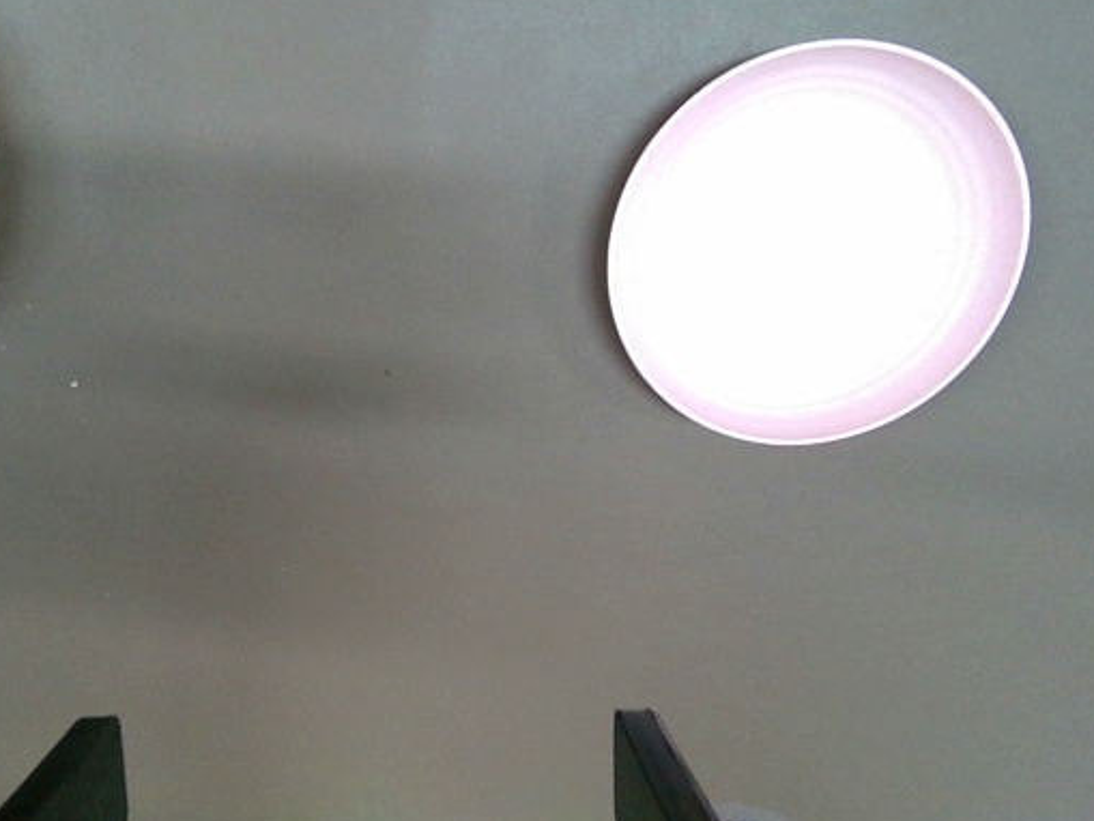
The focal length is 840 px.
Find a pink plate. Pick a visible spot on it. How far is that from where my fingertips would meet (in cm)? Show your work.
Where the fingertips would meet: pixel (369, 727), depth ≈ 16.4 cm
Pink plate: pixel (822, 228), depth ≈ 41.4 cm
Forward = object depth − fingertip depth = 41.4 − 16.4 = 25.0 cm
Right of the fingertips ≈ 21.0 cm
Down from the fingertips ≈ -15.8 cm
Straight-line distance = √(forward² + right² + down²) = √(25.0² + 21.0² + (-15.8)²) = 36.3 cm
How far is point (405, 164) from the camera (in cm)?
43.3
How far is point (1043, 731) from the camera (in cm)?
50.5
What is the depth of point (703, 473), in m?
0.472
